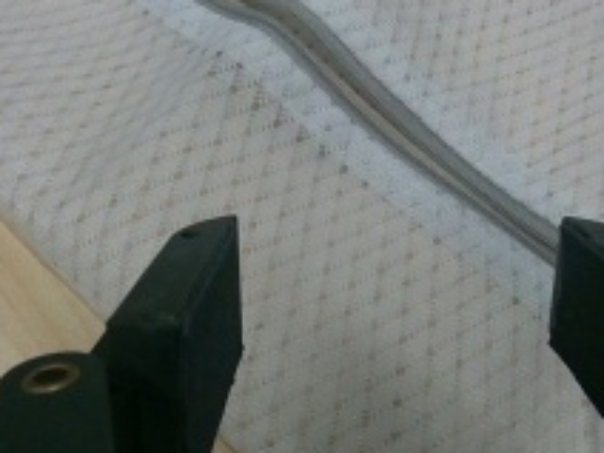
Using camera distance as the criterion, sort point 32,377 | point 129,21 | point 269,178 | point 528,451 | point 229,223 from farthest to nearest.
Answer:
point 129,21 → point 269,178 → point 528,451 → point 229,223 → point 32,377

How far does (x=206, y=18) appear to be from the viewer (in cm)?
17.6

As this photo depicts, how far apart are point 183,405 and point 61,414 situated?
0.046 feet

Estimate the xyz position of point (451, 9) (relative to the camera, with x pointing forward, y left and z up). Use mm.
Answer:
(178, -44, 63)

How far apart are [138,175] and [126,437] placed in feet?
0.31

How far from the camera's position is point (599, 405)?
0.09 meters

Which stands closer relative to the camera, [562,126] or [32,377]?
[32,377]

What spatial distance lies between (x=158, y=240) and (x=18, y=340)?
37 mm

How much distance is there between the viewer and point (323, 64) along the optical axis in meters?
0.17

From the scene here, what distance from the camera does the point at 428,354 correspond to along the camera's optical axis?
137 mm

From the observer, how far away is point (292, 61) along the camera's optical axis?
6.54 inches

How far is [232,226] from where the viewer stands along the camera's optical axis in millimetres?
95

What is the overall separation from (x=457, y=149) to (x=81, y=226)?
96 millimetres

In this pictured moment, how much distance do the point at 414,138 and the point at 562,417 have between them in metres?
0.08

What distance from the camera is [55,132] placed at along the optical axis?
0.533ft

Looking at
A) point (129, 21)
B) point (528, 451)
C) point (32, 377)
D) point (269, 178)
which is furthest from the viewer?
point (129, 21)

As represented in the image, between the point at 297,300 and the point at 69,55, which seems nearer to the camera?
the point at 297,300

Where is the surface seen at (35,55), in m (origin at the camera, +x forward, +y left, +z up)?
(0.173, 0.072, 0.047)

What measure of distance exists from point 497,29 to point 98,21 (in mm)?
114

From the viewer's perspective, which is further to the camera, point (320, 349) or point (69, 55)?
point (69, 55)

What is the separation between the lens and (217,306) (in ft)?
0.28

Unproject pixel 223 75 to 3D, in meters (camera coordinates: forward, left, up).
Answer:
(0.167, 0.021, 0.040)

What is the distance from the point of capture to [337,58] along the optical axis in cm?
16.7
